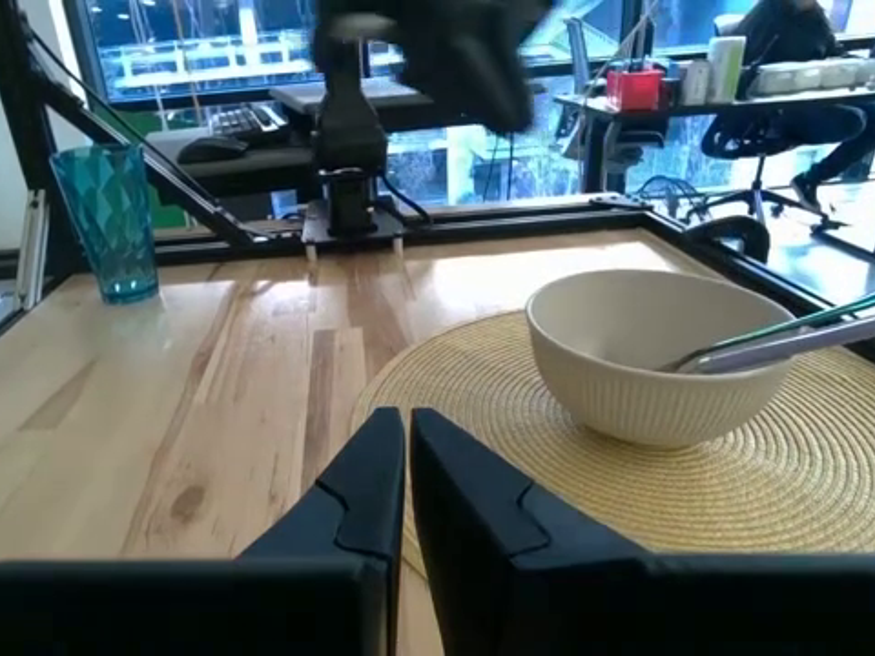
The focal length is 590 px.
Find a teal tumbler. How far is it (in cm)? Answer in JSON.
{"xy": [99, 172], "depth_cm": 58.4}
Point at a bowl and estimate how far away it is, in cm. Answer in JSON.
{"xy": [618, 321], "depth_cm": 41.4}
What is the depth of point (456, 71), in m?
0.327
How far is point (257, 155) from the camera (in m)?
1.049
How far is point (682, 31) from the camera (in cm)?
328.4
